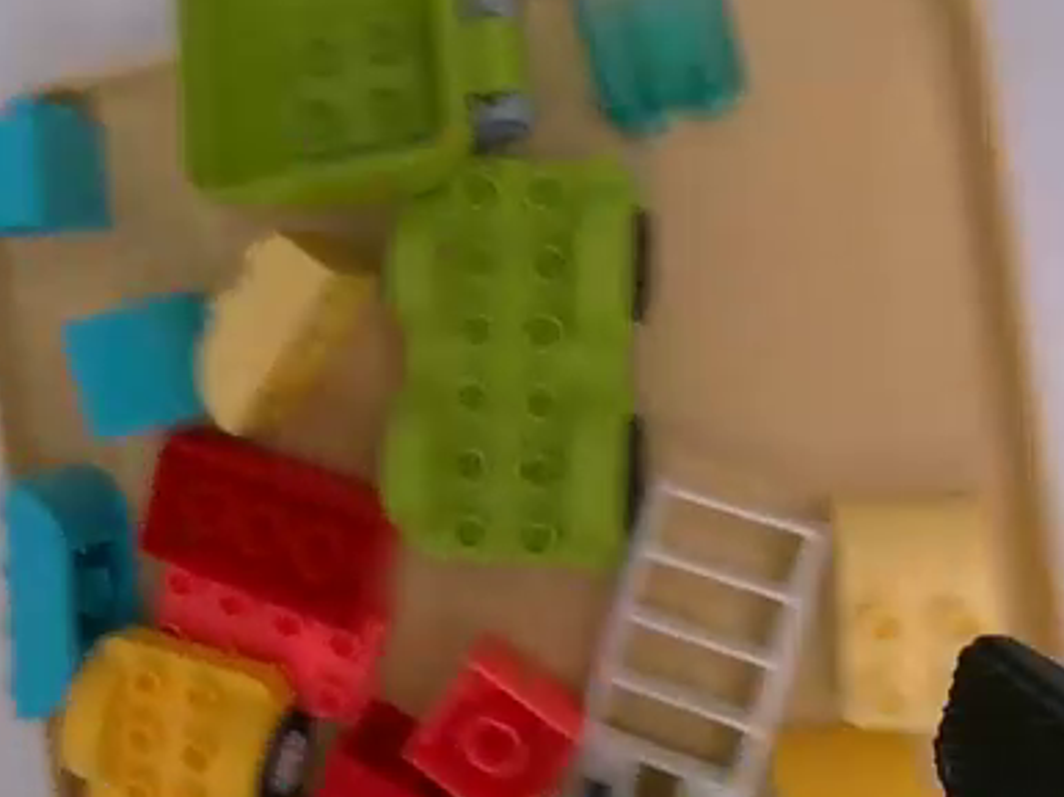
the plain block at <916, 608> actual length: 50 mm.
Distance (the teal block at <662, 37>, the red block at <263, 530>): 154 mm.
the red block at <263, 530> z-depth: 272 mm.
